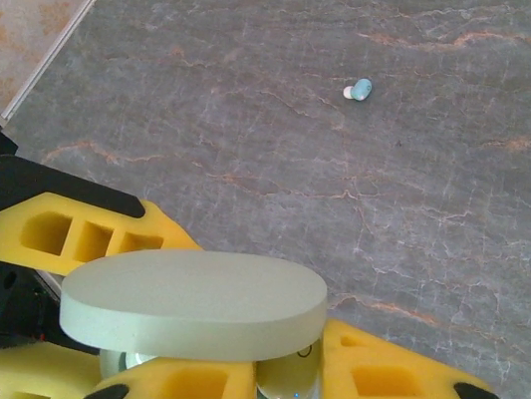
tool-frame move to the earbud at column 287, row 377: 0.0 in left, 0.1 in down, 0.3 in back
